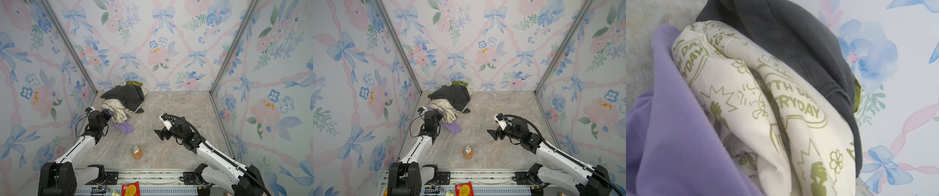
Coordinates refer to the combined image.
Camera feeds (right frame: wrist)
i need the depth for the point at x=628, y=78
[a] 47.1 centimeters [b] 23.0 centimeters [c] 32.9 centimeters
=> [b]
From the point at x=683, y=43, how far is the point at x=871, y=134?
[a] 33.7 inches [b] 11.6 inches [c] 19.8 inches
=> [c]
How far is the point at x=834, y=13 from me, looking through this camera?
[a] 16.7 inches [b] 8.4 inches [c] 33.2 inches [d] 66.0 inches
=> [a]
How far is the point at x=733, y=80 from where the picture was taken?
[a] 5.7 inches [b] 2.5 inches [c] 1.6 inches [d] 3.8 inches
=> [a]
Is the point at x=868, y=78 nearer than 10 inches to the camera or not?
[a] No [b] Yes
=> [a]
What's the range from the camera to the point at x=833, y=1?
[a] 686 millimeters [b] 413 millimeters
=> [b]
